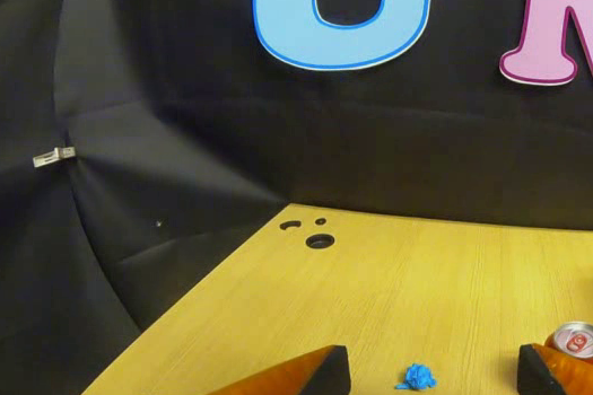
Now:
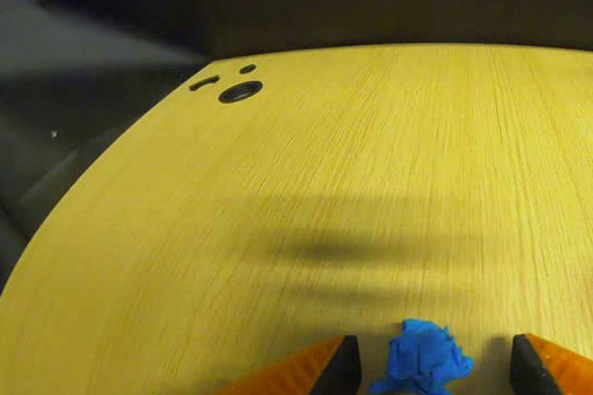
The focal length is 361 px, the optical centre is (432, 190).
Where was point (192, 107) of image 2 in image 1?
[281, 244]
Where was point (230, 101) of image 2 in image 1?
[311, 247]
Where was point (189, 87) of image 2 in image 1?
[278, 225]
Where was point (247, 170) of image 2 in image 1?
[335, 294]
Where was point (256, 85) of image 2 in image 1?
[329, 238]
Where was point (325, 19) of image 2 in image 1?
[376, 198]
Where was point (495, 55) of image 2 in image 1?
[478, 231]
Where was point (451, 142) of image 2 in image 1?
[439, 292]
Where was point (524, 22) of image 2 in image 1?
[499, 210]
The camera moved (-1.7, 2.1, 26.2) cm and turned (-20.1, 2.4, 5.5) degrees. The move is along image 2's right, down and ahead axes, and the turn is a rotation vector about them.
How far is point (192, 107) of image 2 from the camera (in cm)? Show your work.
Match in image 1: (281, 244)
Lens distortion: too large to triangulate
Depth ≈ 31.3 cm
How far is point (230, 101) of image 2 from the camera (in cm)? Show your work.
Match in image 1: (311, 247)
Lens distortion: too large to triangulate
Depth ≈ 31.3 cm
